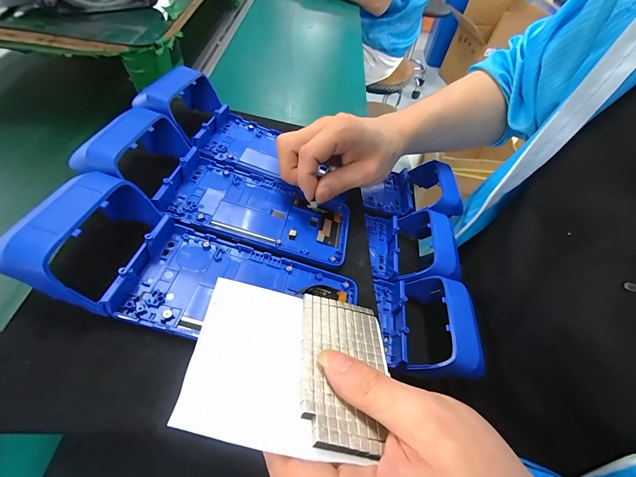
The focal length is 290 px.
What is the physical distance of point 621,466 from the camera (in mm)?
153

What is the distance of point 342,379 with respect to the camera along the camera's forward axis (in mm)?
152

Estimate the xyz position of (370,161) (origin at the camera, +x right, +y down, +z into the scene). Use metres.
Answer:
(0.047, -0.070, 0.259)

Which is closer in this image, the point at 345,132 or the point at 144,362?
the point at 144,362

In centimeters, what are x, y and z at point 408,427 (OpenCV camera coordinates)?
(4.1, 8.6, 13.0)

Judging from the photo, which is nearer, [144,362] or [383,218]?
[144,362]

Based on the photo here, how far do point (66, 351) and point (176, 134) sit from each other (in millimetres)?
192

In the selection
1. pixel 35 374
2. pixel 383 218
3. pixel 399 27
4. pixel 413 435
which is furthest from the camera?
pixel 399 27

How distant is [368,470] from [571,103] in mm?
236

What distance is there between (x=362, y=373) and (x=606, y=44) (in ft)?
0.886

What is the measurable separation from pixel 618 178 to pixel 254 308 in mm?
224

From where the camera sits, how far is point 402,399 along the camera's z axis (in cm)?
13.7

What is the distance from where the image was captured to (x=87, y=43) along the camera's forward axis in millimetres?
348

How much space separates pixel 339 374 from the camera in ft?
0.505

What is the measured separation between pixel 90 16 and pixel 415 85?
2.217 metres

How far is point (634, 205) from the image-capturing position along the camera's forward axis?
0.151 meters

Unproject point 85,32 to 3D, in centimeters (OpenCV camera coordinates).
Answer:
(-28.9, -25.5, 35.4)

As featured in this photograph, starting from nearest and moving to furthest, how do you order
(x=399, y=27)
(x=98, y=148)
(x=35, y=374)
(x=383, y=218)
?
1. (x=35, y=374)
2. (x=98, y=148)
3. (x=383, y=218)
4. (x=399, y=27)

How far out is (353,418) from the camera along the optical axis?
0.496ft

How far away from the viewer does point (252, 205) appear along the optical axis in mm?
272

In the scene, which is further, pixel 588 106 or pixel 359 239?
pixel 359 239

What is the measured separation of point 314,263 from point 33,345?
0.188 m

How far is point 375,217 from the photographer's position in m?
0.333
